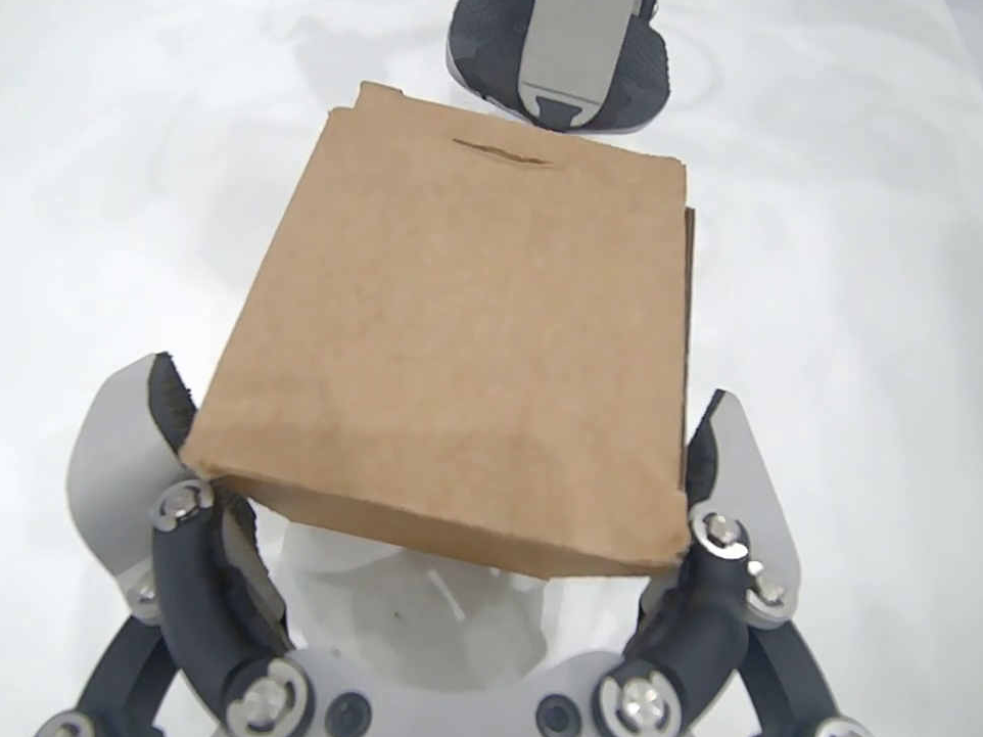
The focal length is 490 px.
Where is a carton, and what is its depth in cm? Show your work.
Position in the image: (459, 336)
Edge pixels: (255, 282), (685, 390)
Span in pixels = √((685 − 255)² + (390 − 282)²) = 443 px
True span ≈ 8.4 cm
Distance from the camera = focal length × true span / span in pixels = 490 × 8.4 / 443 = 9.3 cm
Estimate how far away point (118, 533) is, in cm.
7.7
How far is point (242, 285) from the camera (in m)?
0.173
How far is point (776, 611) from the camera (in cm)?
7.6
